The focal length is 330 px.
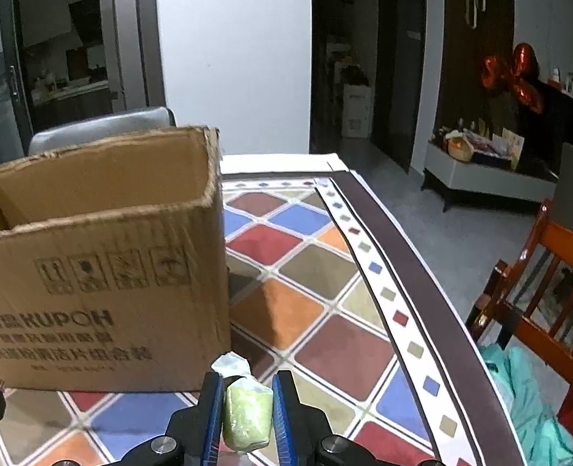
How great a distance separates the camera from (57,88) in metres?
2.813

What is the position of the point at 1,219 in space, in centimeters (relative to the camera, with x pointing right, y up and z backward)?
(-27.8, 2.8, -24.2)

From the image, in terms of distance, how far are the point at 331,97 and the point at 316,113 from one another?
0.847 ft

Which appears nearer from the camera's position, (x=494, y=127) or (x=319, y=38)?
(x=494, y=127)

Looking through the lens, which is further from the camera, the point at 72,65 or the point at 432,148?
the point at 72,65

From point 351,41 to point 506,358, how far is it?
3804 mm

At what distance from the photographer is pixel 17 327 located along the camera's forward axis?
5.93 inches

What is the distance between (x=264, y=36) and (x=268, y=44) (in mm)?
37

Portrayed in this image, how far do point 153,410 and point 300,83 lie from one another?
131.5 cm

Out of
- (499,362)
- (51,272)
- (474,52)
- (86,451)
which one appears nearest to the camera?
(51,272)

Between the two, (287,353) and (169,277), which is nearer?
(169,277)

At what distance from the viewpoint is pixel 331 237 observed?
1.294 feet

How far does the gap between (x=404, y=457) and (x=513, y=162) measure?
2.511 meters

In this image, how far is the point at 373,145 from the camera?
10.897ft

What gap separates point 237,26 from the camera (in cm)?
111.0

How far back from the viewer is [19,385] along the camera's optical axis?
0.604 feet

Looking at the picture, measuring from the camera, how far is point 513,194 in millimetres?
2078

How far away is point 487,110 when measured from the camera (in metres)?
2.077

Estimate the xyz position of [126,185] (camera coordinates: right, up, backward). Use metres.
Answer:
(-0.135, 0.046, -0.263)

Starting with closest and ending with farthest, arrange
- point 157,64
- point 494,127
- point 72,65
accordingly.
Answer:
point 157,64 < point 494,127 < point 72,65

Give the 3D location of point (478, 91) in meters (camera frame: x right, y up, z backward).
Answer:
(1.421, 1.092, -2.005)

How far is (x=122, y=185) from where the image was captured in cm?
26.3

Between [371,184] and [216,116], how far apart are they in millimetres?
1428
